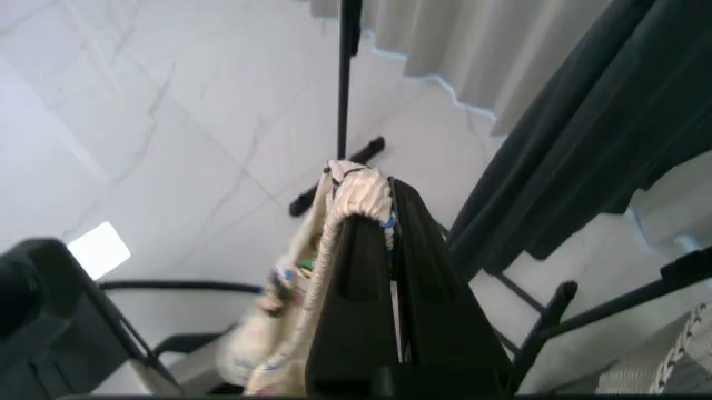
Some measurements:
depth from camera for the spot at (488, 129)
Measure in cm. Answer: Around 129.7 centimeters.
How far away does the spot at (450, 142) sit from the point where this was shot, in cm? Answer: Around 125.5 centimeters.
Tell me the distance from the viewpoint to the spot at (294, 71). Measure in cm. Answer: Around 138.7 centimeters.
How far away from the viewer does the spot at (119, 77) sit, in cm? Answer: Around 129.5 centimeters.
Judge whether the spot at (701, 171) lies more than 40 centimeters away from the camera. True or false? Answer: True.
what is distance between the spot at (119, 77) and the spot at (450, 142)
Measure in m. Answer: Around 1.216 meters.
